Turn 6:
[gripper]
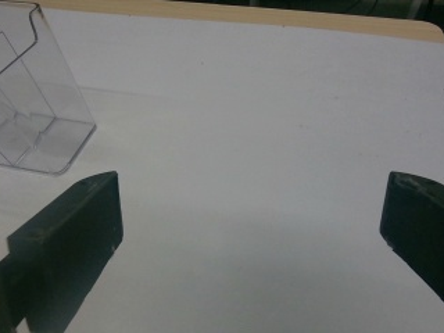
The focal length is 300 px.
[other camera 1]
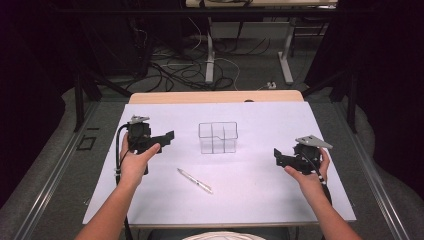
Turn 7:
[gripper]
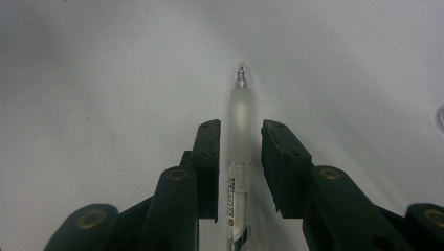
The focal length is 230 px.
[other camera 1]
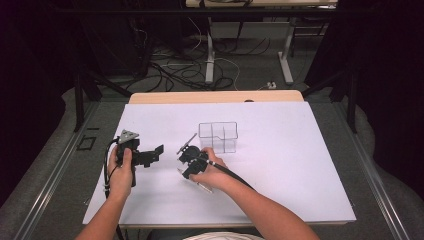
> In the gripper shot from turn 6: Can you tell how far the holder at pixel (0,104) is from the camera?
180 mm
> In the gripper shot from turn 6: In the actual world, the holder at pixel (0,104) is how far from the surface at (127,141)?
89 mm
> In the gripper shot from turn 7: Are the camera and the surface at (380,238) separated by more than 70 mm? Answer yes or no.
no
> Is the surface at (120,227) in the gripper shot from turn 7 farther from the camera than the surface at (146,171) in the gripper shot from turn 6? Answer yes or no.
no
